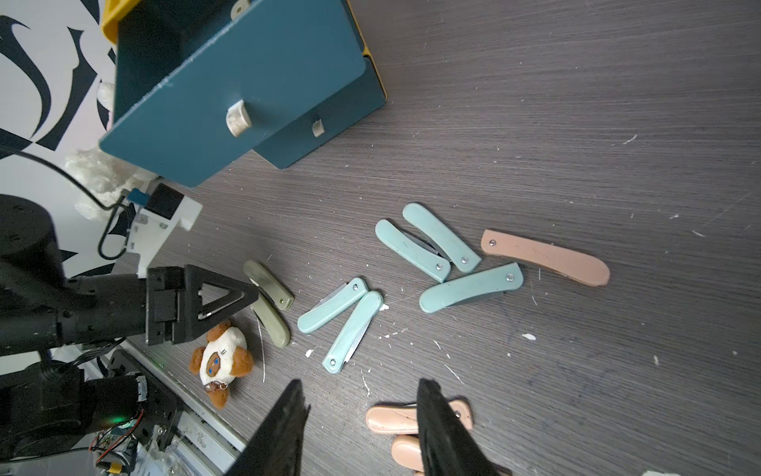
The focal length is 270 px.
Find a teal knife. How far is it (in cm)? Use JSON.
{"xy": [352, 333], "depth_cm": 29.4}
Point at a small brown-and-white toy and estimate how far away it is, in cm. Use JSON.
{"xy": [223, 361], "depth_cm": 32.3}
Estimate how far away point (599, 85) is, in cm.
26.1
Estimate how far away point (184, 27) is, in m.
0.288
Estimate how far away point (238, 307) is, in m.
0.298
